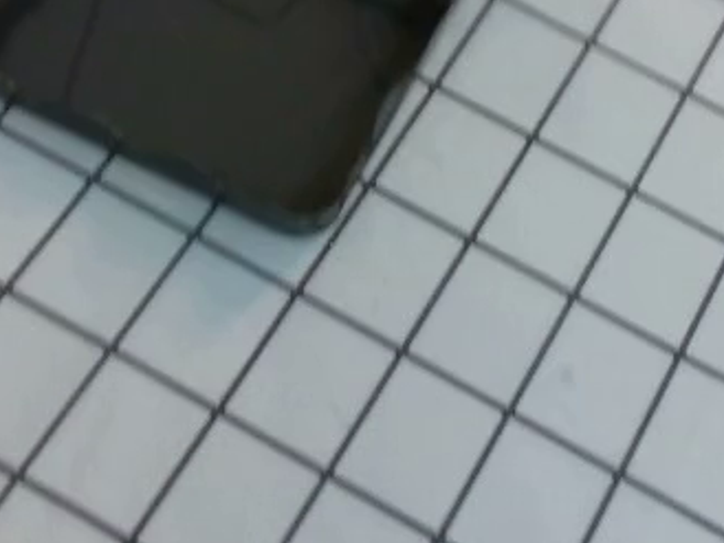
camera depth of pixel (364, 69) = 47.5 cm.
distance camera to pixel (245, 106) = 46.5 cm.
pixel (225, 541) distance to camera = 40.9 cm.
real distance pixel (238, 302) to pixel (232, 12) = 11.4 cm.
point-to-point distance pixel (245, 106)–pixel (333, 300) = 7.9 cm.
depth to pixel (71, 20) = 47.2 cm.
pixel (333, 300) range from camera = 44.1 cm.
